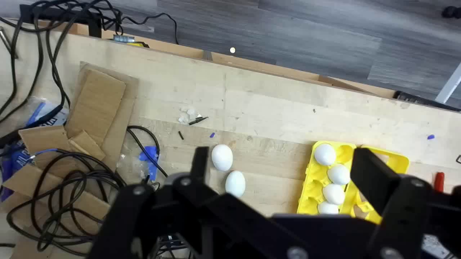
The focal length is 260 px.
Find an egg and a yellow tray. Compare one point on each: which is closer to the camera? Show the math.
Egg: at (221, 153), depth ≈ 55.3 cm
Yellow tray: at (317, 181), depth ≈ 61.5 cm
Comparison: 55.3 < 61.5
Answer: egg
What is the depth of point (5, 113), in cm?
50.6
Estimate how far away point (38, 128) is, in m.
0.485
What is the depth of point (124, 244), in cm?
8.0
